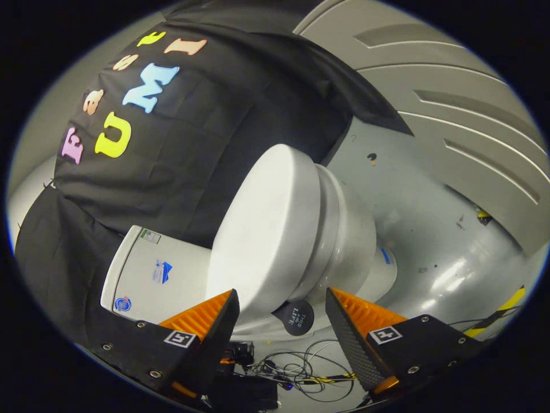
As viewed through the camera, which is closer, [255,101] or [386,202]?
[386,202]

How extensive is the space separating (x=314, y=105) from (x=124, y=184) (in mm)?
1296

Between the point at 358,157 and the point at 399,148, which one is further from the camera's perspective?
the point at 358,157

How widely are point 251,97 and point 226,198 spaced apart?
0.675 meters

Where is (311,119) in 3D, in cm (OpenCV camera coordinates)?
(19.9, -56.2, 92.9)

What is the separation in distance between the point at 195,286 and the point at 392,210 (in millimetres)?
624

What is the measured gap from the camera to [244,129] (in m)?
0.915

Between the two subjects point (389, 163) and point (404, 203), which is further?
point (389, 163)

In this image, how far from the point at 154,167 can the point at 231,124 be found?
0.541 metres

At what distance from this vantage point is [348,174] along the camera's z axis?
73.4cm

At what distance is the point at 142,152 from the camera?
88.4cm

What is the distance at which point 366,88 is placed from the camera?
637 mm

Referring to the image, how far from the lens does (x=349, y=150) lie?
78.5cm

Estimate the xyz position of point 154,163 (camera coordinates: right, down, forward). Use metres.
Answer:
(-0.720, -0.298, 0.927)

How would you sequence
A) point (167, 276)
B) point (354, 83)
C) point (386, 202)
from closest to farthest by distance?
point (167, 276)
point (386, 202)
point (354, 83)

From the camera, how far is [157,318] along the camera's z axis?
1.005 feet

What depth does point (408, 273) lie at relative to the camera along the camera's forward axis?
35.5 cm

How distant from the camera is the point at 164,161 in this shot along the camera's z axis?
93.3 centimetres

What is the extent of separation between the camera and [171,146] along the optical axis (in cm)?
90.1

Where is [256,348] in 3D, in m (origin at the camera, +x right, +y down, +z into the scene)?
(-0.093, 0.717, 0.597)

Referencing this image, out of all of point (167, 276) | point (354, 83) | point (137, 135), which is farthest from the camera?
point (137, 135)

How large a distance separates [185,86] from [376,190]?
111.6 centimetres

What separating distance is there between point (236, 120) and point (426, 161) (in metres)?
0.892
